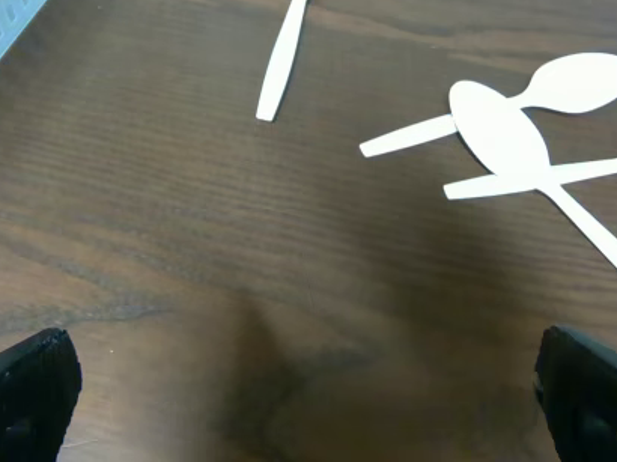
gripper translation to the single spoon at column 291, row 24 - 6 mm to the left, 40 mm up, 228 mm forward
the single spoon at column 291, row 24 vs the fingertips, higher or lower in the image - higher
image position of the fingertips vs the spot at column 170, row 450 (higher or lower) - higher
